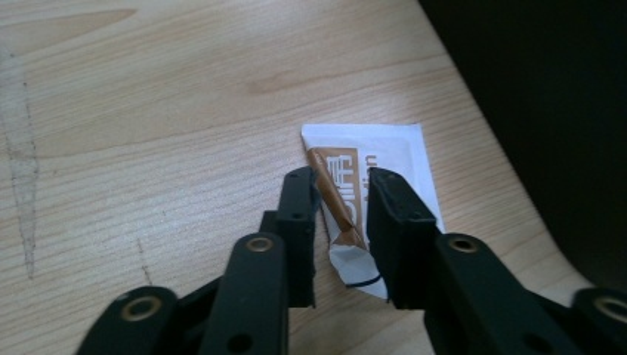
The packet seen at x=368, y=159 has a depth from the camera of 13 centimeters.
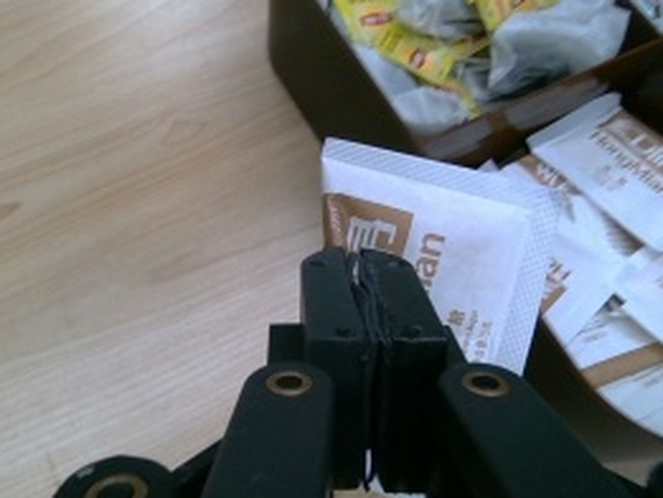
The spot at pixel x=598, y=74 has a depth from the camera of 22 centimeters.
